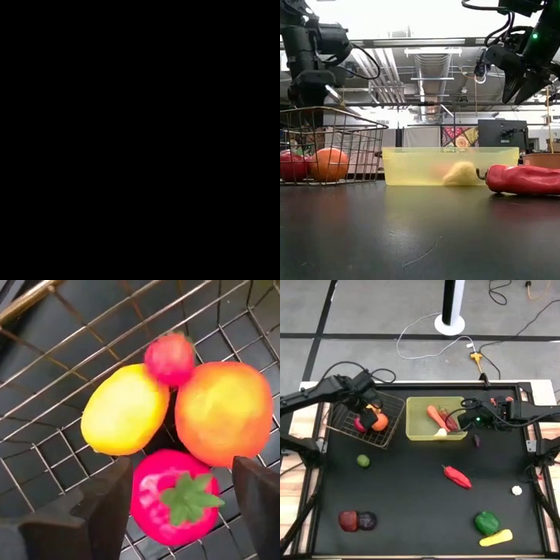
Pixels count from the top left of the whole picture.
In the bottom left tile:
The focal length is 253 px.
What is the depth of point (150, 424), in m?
0.180
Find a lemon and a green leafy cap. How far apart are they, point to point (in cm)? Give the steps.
Lemon: pixel (124, 409), depth ≈ 17.4 cm
Green leafy cap: pixel (174, 500), depth ≈ 16.5 cm
Gap across the image ≈ 6.9 cm
Depth gap = 17.4 − 16.5 = 0.9 cm
Total distance = √(gap across the image² + depth gap²) = √(6.9² + 0.9²) = 7.0 cm
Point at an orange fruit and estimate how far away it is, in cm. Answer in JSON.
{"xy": [224, 412], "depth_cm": 15.6}
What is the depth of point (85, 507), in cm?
6.3
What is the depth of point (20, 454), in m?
0.241
